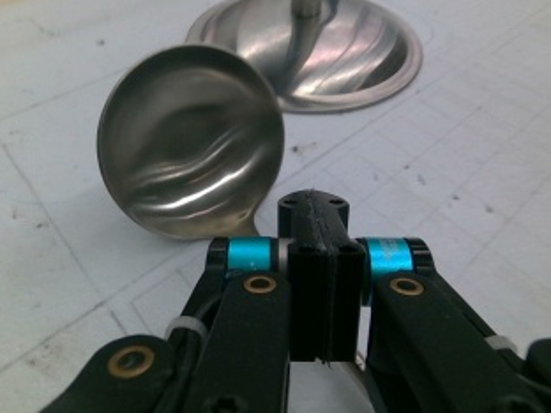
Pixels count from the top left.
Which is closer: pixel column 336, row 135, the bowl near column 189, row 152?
The bowl near column 189, row 152, I think.

